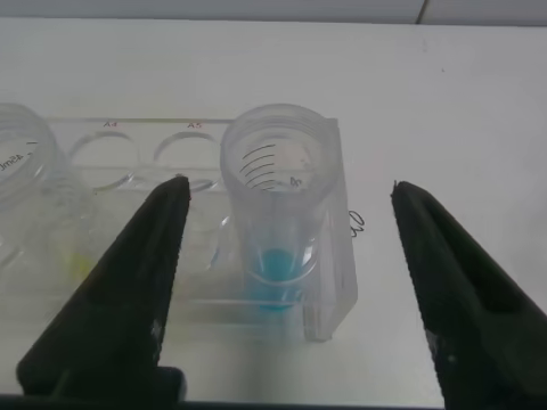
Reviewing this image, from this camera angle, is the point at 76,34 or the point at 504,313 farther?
the point at 76,34

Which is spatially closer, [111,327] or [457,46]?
[111,327]

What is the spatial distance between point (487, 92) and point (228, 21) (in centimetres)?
21.4

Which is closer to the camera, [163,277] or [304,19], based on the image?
[163,277]

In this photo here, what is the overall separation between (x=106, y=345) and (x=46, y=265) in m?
0.158

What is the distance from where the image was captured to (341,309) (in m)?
0.194

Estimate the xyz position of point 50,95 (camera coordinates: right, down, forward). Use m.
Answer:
(-0.165, -0.081, 0.267)

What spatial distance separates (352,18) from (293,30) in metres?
0.052

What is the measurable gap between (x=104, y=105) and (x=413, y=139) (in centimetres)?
21.9

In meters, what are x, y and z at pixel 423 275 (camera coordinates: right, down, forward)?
(0.040, 0.019, 0.099)

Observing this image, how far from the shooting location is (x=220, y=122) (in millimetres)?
258

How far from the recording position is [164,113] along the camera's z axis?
10.26 inches

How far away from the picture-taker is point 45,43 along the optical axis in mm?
296

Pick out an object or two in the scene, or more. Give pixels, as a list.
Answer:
- clear tube rack (125, 148)

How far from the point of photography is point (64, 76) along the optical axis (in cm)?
27.7

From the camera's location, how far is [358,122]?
262 millimetres

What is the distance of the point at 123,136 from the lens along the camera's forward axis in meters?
0.248

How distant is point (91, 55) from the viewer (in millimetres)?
290
